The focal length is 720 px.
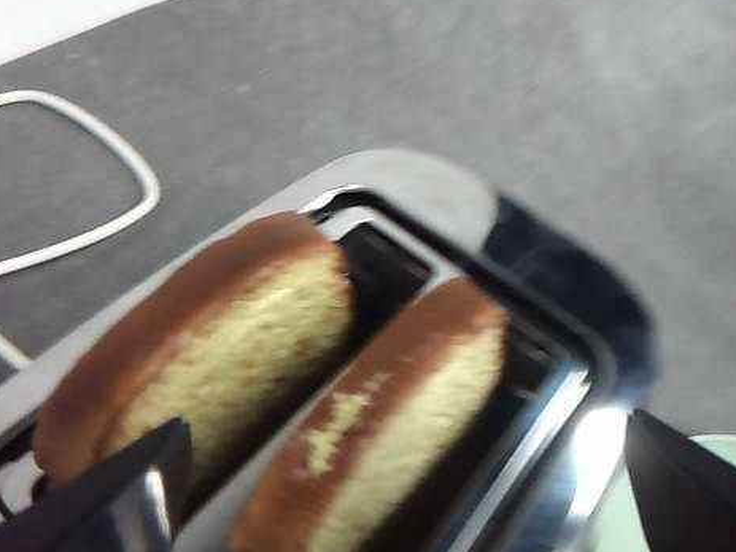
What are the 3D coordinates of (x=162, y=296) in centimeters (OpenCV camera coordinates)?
(-5.2, 0.5, 18.9)

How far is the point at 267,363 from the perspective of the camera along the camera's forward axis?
0.23 metres

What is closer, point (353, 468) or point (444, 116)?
point (353, 468)

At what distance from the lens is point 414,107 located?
2.029 ft

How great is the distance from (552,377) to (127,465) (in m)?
0.17

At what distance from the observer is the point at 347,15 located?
69.6 cm

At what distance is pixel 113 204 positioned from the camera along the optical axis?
19.90 inches

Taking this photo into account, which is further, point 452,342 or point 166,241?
point 166,241

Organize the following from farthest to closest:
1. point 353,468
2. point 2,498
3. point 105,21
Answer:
point 105,21, point 2,498, point 353,468

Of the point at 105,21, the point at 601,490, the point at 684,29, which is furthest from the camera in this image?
the point at 684,29

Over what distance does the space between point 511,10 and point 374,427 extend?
66.5 centimetres

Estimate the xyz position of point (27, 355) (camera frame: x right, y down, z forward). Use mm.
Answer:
(-193, 45, 426)

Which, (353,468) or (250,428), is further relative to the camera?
(250,428)

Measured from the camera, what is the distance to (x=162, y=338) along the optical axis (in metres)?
0.18

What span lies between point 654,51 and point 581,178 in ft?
0.79

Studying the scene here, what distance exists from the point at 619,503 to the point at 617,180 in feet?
0.94

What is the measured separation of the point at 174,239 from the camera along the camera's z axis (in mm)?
494

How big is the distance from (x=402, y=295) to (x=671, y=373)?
292 mm

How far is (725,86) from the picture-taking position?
70.6 cm

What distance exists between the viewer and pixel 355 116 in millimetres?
599

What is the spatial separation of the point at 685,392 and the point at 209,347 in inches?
14.82

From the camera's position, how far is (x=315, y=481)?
0.17 meters

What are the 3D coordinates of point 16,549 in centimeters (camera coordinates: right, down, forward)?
(-3.9, 3.1, 8.4)
